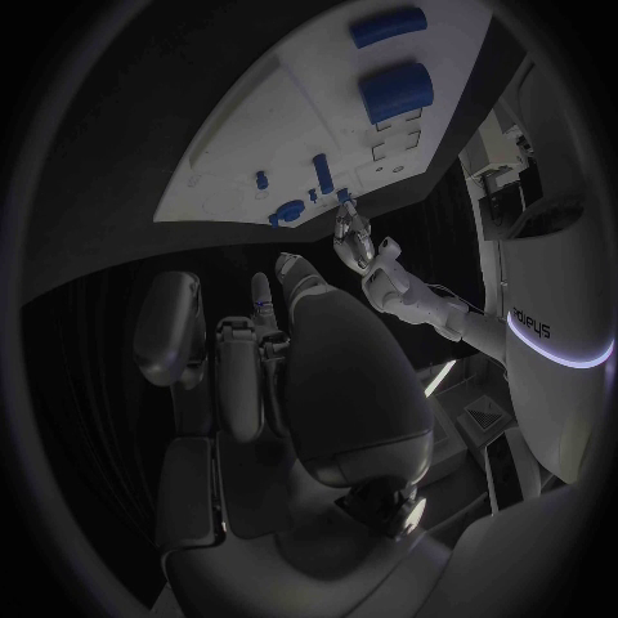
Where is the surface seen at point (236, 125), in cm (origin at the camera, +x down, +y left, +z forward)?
(-11.3, 5.3, 9.8)

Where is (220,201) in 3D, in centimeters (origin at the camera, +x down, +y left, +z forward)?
(-12.6, 12.5, 21.9)

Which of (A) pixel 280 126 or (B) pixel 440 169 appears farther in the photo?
(B) pixel 440 169

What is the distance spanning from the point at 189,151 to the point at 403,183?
478 mm

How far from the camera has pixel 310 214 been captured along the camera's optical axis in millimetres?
439

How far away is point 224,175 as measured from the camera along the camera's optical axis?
15.0 cm

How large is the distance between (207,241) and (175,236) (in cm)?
9.9

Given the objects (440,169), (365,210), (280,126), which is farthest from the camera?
(365,210)

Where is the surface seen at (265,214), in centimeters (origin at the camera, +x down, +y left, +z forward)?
(-15.5, 8.1, 33.1)

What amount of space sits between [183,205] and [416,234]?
1.425 m

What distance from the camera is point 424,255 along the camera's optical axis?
1129mm

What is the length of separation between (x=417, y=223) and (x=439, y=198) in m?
0.282

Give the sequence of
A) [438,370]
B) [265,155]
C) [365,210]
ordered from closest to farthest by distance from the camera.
[265,155], [365,210], [438,370]

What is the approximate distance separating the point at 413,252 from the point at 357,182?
3.668 ft

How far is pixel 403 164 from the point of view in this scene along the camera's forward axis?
24.9 centimetres

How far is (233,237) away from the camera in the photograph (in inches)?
15.68

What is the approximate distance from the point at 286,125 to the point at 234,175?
0.074m

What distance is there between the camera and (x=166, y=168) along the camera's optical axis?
4.62 inches

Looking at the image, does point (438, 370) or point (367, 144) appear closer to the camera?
point (367, 144)

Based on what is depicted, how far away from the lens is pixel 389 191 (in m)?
0.412

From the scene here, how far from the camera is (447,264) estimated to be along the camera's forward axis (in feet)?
3.561

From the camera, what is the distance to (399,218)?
1.117 meters

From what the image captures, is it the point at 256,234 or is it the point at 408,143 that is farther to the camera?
the point at 256,234
